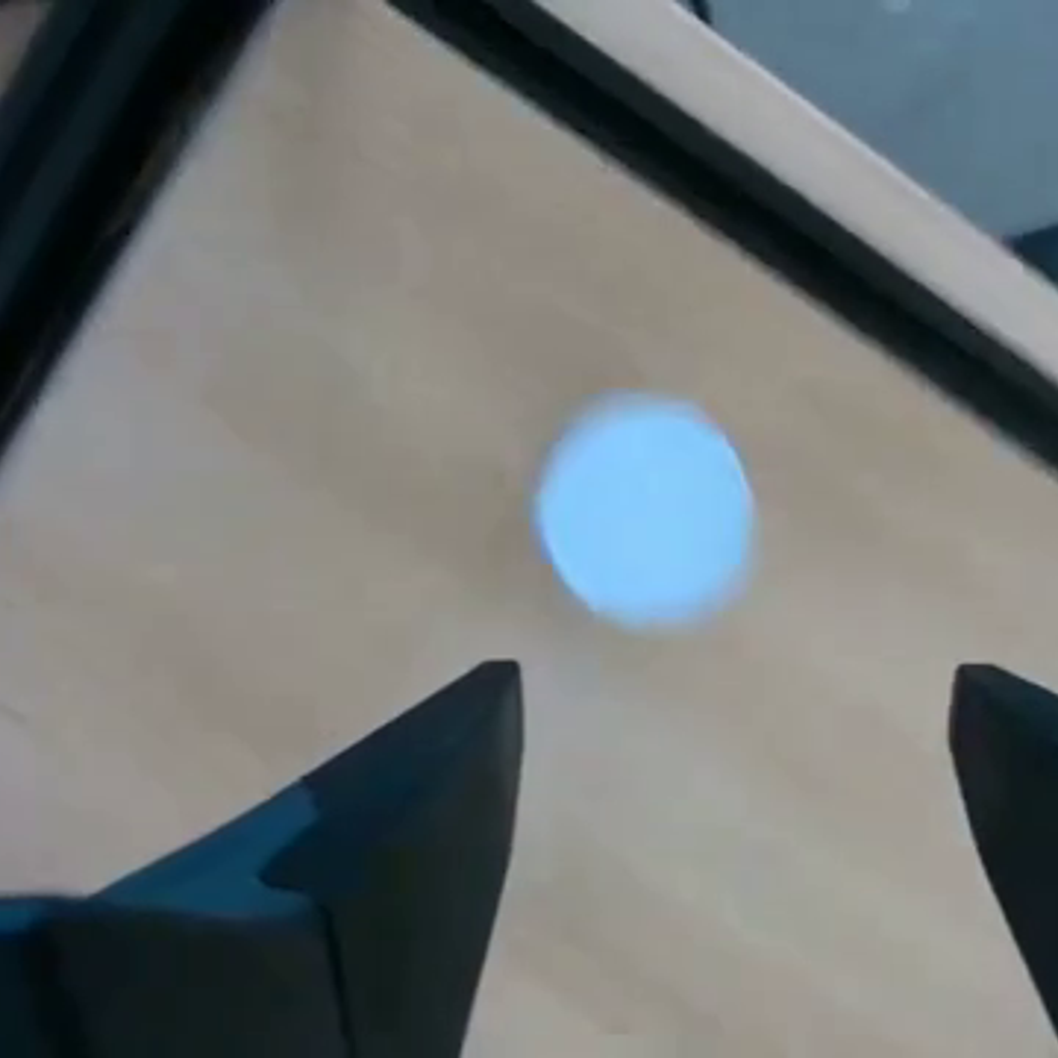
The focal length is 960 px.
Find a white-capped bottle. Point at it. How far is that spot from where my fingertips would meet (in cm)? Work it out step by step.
Where the fingertips would meet: at (743, 702), depth ≈ 11.0 cm
White-capped bottle: at (645, 512), depth ≈ 11.6 cm
Ahead = object depth - fingertip depth = 11.6 - 11.0 = 0.6 cm
Right of the fingertips ≈ -1.1 cm
Down from the fingertips ≈ -2.2 cm
Straight-line distance = √(ahead² + right² + down²) = √(0.6² + (-1.1)² + (-2.2)²) = 2.5 cm
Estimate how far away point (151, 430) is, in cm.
17.0
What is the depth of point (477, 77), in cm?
16.6
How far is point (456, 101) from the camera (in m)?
0.166
